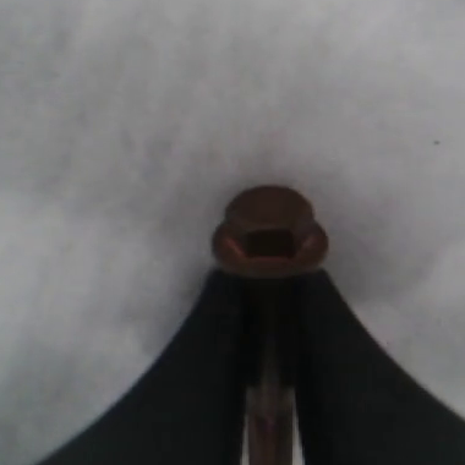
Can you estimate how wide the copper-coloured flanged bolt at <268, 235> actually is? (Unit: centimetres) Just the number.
2.0

